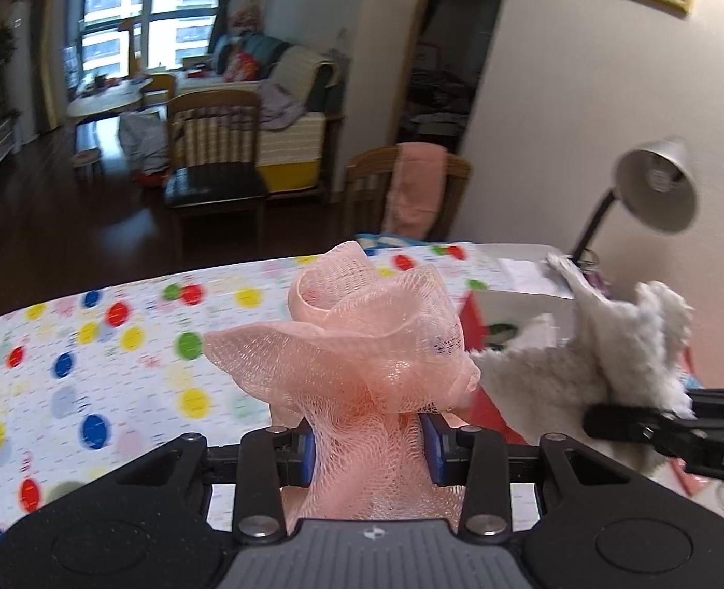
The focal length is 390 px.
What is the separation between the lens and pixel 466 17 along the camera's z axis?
334.2cm

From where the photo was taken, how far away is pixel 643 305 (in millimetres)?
138

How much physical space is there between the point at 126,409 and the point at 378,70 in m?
2.021

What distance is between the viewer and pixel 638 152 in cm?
40.4

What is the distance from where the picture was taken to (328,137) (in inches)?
77.94

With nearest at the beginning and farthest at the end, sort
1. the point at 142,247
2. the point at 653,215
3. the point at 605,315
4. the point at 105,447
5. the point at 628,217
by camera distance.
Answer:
the point at 605,315
the point at 105,447
the point at 653,215
the point at 628,217
the point at 142,247

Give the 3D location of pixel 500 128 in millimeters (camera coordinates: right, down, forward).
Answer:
(408, -500, 1038)

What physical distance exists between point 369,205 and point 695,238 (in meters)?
0.929

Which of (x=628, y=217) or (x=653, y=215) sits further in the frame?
(x=628, y=217)

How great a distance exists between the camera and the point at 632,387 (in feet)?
0.478

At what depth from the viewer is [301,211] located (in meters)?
2.131

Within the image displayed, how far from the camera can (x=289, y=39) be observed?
8.451 ft

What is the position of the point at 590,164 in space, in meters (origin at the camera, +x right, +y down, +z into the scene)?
(0.553, -0.325, 0.794)

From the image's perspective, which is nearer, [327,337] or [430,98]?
[327,337]

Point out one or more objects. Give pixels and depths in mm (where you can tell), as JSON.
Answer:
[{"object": "desk lamp", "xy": [657, 190], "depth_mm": 435}, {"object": "pink mesh bath puff", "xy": [362, 346]}, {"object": "white cloth", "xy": [615, 346], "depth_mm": 147}, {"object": "balloon-print tablecloth", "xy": [118, 346], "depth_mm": 476}]

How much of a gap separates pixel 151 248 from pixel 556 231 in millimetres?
1827

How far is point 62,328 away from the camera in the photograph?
47.7 cm

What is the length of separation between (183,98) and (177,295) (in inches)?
51.13
